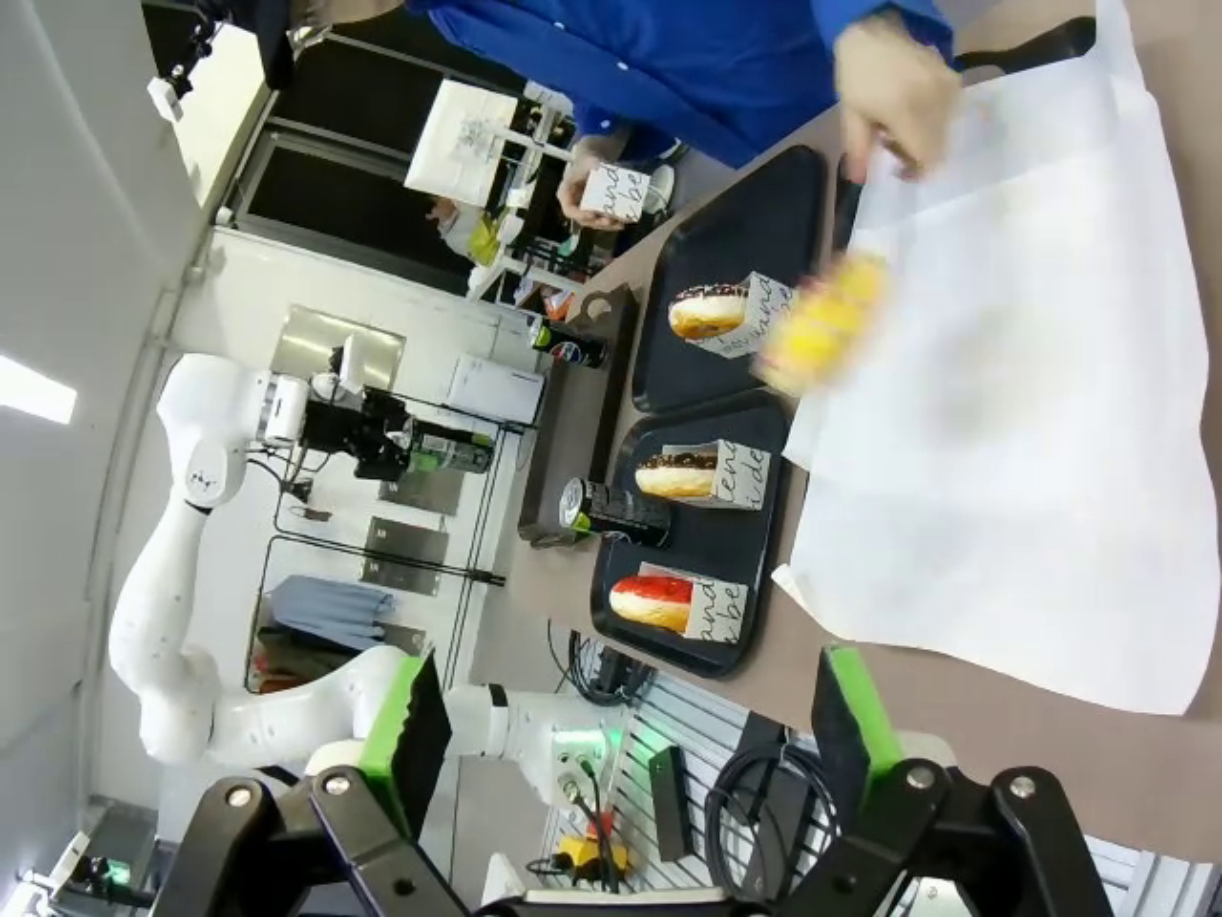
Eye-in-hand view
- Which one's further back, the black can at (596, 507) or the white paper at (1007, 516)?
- the black can
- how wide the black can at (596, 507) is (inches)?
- 1.9 inches
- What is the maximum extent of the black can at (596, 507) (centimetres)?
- 12.0 centimetres
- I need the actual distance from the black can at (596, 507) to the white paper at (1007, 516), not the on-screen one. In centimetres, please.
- 41.3 centimetres
